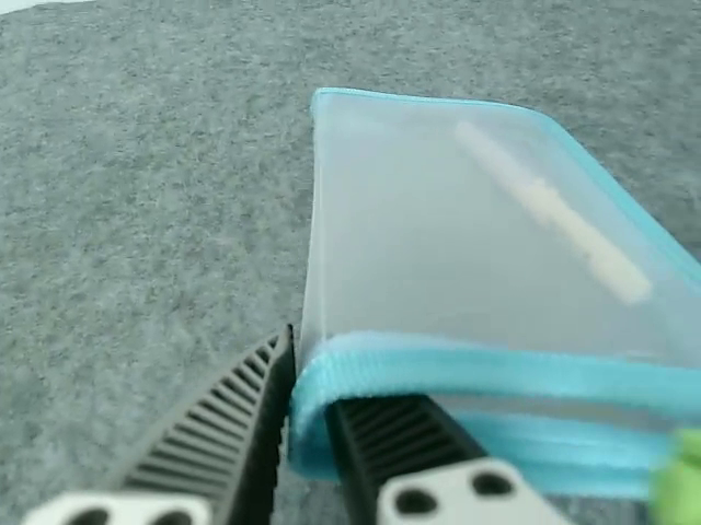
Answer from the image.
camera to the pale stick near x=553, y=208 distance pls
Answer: about 0.220 metres
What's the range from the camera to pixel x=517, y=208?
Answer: about 0.220 metres
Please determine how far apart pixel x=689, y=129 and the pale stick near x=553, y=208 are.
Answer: about 0.087 metres
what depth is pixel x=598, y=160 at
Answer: about 0.239 metres
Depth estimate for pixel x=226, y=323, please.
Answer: about 0.201 metres
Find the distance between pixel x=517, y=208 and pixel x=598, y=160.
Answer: about 0.056 metres
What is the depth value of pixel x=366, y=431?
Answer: about 0.088 metres
